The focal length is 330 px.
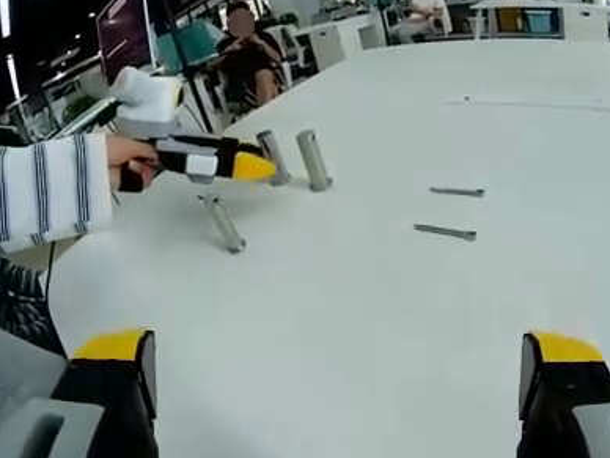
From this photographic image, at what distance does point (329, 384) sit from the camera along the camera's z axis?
18.1cm

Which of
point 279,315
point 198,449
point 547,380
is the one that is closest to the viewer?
point 547,380

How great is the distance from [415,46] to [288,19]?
3.476m

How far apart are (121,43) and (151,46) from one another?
17.1cm

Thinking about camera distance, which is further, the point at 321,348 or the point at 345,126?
the point at 345,126

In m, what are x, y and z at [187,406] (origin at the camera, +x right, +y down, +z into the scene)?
(-0.078, 0.120, 0.191)

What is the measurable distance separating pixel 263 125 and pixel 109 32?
547mm

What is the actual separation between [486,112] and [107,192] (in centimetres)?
47.7

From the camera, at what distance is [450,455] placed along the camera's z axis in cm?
12.3

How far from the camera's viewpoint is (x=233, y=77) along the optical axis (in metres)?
2.210

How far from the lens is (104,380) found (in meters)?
0.076

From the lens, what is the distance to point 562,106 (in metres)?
0.343

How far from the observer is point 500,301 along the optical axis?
0.596ft

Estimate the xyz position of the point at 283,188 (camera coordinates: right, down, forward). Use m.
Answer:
(-0.025, -0.048, 0.391)

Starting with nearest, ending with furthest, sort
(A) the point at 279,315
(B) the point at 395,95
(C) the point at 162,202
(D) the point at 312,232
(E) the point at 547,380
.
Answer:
(E) the point at 547,380 < (A) the point at 279,315 < (D) the point at 312,232 < (C) the point at 162,202 < (B) the point at 395,95

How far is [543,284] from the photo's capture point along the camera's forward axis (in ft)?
0.578

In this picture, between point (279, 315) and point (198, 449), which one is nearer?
point (198, 449)

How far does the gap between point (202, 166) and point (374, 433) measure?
286 millimetres

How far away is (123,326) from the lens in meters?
0.272

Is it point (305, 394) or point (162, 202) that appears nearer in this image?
point (305, 394)

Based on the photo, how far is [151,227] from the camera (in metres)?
0.417

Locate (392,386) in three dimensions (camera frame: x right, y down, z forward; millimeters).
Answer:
(47, 89, 167)

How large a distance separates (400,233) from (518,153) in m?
0.172
